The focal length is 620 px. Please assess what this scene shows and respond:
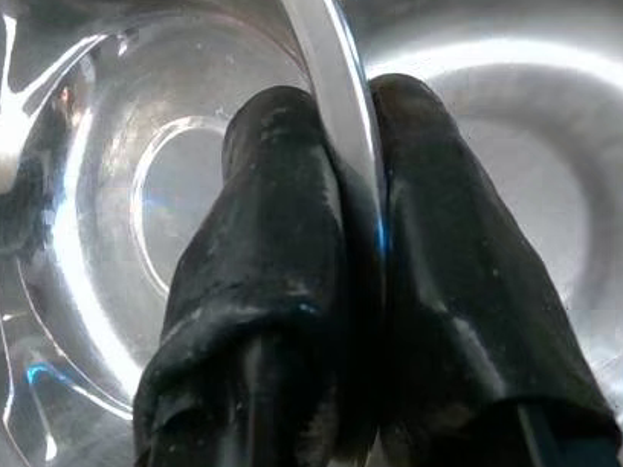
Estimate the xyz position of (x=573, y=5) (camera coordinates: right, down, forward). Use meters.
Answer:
(0.078, -0.068, 0.177)

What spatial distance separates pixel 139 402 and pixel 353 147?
1.40 inches

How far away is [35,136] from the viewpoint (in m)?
0.148

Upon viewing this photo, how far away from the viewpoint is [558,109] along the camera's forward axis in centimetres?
18.1

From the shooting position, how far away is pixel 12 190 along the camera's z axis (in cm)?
15.1

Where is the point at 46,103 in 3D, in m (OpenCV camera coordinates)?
(-0.063, -0.031, 0.145)

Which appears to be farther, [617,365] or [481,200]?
[617,365]

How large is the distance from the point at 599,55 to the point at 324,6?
13.9 centimetres

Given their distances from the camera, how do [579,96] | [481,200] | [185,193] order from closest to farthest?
[481,200]
[185,193]
[579,96]

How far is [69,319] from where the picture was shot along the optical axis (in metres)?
0.150

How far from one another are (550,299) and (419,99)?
0.091ft

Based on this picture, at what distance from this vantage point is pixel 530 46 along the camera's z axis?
0.619 ft

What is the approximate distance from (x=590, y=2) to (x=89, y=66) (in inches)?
5.52

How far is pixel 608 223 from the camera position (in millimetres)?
165

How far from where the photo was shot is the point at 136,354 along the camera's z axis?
0.144 m

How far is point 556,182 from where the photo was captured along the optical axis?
178 millimetres

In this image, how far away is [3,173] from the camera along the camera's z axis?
0.150 m

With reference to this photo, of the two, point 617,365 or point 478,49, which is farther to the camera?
point 478,49

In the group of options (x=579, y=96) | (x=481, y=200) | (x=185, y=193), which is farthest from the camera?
(x=579, y=96)

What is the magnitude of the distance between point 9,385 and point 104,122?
0.209 feet

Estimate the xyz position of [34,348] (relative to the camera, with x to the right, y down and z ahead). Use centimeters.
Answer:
(-6.5, 2.7, 14.9)

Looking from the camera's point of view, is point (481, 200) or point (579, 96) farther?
point (579, 96)
